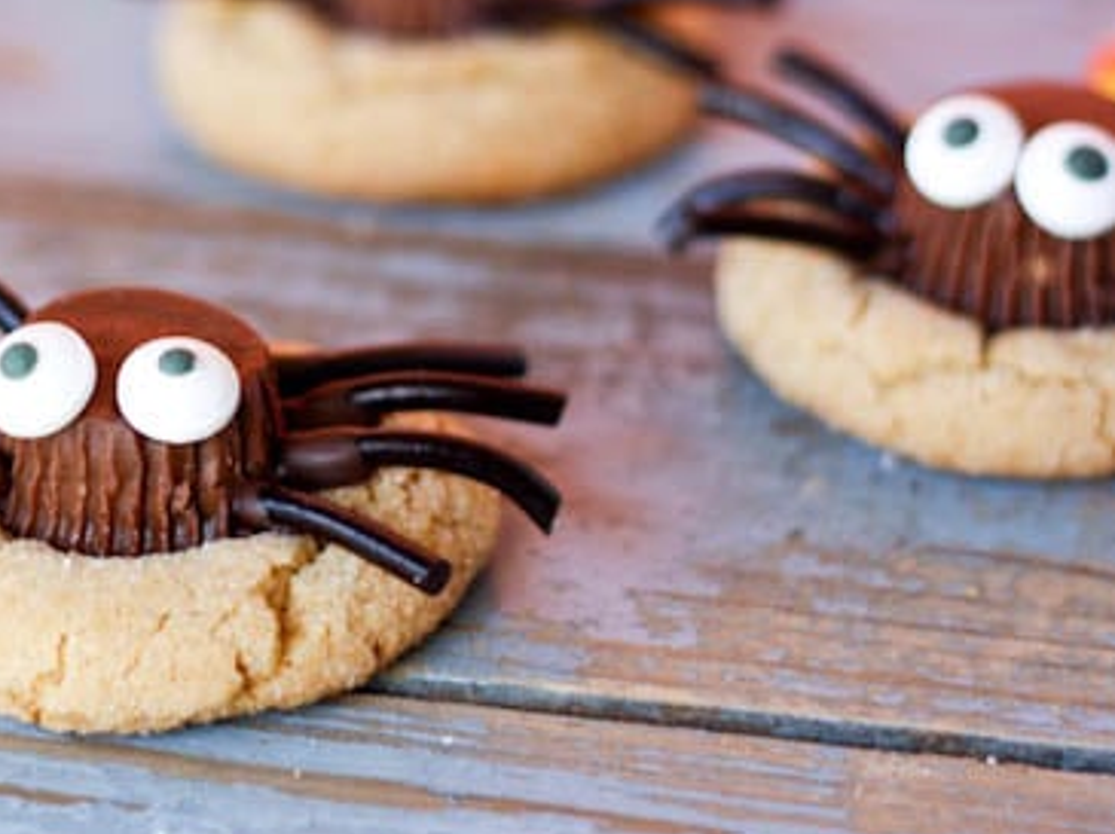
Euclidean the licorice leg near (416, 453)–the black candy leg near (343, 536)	1.3 cm.
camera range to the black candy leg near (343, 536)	31.0 cm.
